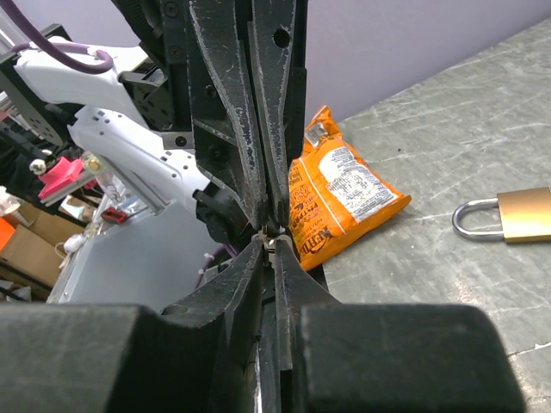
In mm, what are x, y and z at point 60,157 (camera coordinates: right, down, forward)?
(-814, -172, 1234)

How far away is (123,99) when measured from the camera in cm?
31.8

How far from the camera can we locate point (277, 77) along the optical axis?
13.7cm

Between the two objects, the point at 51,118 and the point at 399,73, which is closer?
the point at 51,118

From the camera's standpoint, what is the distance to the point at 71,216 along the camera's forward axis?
172.2cm

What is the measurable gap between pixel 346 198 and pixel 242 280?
38.6 centimetres

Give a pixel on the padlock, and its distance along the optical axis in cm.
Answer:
(515, 215), 36.6 cm

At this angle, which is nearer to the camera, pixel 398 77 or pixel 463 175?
pixel 463 175

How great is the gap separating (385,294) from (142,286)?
44.2cm

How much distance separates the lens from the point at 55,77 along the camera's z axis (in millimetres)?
354

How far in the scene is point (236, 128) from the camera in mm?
127

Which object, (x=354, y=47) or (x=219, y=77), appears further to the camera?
(x=354, y=47)

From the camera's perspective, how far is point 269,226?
12.7cm

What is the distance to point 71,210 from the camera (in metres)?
1.829

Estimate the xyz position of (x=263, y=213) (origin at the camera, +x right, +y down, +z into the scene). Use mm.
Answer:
(-7, 3, 119)

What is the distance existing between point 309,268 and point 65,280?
62.8 centimetres

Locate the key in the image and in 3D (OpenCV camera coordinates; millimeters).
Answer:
(270, 243), at (-5, 16, 143)

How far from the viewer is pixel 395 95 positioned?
668mm

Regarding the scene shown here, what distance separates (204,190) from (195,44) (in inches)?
11.34
